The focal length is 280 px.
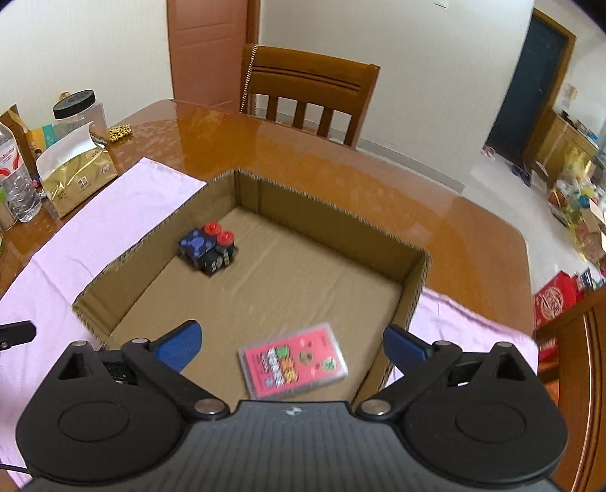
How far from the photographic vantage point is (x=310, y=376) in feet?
0.756

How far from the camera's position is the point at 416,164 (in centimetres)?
189.9

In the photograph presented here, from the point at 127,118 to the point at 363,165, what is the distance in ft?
1.961

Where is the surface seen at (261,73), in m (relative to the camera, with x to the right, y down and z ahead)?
(-0.096, -0.536, 0.679)

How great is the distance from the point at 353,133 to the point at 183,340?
2.416 feet

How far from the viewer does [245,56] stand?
2.129 ft

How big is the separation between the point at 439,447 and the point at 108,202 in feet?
1.612

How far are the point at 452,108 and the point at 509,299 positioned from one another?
1688 mm

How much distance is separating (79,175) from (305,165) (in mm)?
393

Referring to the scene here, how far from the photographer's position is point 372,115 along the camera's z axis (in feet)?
5.872

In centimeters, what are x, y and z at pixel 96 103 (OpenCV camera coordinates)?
(-38.6, -30.5, 38.5)

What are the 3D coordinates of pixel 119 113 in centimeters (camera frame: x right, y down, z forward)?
(-86.8, -72.6, 106.0)

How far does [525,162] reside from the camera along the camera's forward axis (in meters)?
2.463

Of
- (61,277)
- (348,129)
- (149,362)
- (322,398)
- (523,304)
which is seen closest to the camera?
(149,362)

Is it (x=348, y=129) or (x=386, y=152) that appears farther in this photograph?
(x=386, y=152)

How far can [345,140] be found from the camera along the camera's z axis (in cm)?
72.6

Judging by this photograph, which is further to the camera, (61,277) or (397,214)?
(397,214)

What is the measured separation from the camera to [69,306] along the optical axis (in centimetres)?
26.7

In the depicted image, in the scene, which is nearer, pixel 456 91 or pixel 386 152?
pixel 456 91

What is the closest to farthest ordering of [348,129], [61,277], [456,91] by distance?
[61,277] < [348,129] < [456,91]

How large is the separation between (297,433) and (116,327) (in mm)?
282

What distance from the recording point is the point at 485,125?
4.567ft

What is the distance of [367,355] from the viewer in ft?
0.856
